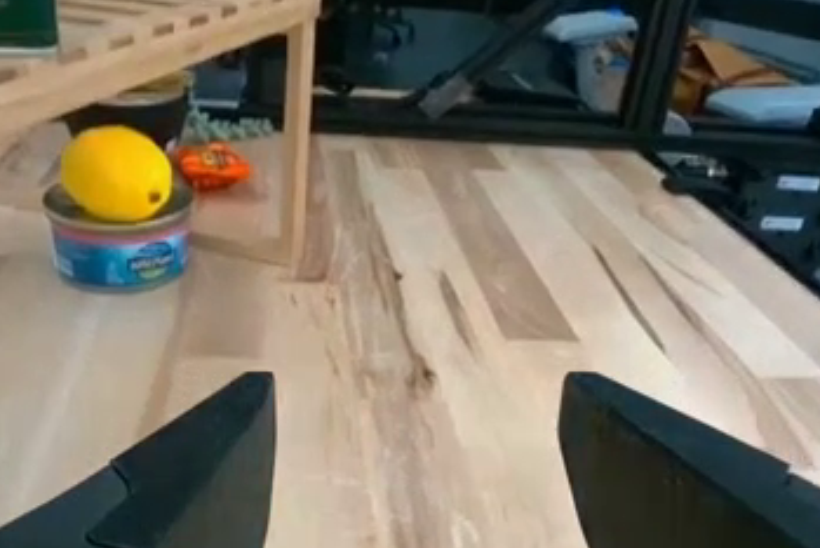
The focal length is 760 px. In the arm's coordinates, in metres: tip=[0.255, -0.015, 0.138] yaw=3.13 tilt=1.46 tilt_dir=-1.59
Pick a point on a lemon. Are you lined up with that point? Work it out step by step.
Lemon: at (118, 170)
Going straight down, the gripper lands: below the picture
Gap right in the picture ≈ -0.121 m
Gap up in the picture ≈ 0.300 m
Picture right, in the arm's axes = (cos(yaw), sin(yaw)) = (cos(3.13), sin(3.13)) = (-1.000, 0.012)
Picture up, in the arm's axes = (-sin(yaw), cos(yaw)) = (-0.012, -1.000)
Move = gap right × picture right + gap up × picture up = -0.121 × (-1.000, 0.012) + 0.300 × (-0.012, -1.000) = (0.117, -0.301) m
New position = tip + move = (0.255, -0.015) + (0.117, -0.301) = (0.372, -0.316) m
Length of the move = √(0.117² + (-0.301)²) = 0.323 m
Lined up (within 0.02 m)? 0.323 ≥ 0.02, so no
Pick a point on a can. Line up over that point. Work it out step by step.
Can: at (113, 257)
Going straight down, the gripper lands: below the picture
Gap right in the picture ≈ -0.125 m
Gap up in the picture ≈ 0.294 m
Picture right, in the arm's axes = (cos(yaw), sin(yaw)) = (cos(3.13), sin(3.13)) = (-1.000, 0.012)
Picture up, in the arm's axes = (-sin(yaw), cos(yaw)) = (-0.012, -1.000)
Move = gap right × picture right + gap up × picture up = -0.125 × (-1.000, 0.012) + 0.294 × (-0.012, -1.000) = (0.121, -0.295) m
New position = tip + move = (0.255, -0.015) + (0.121, -0.295) = (0.376, -0.310) m
Length of the move = √(0.121² + (-0.295)²) = 0.319 m
Lined up to begin with (within 0.02 m)? 0.319 ≥ 0.02, so no
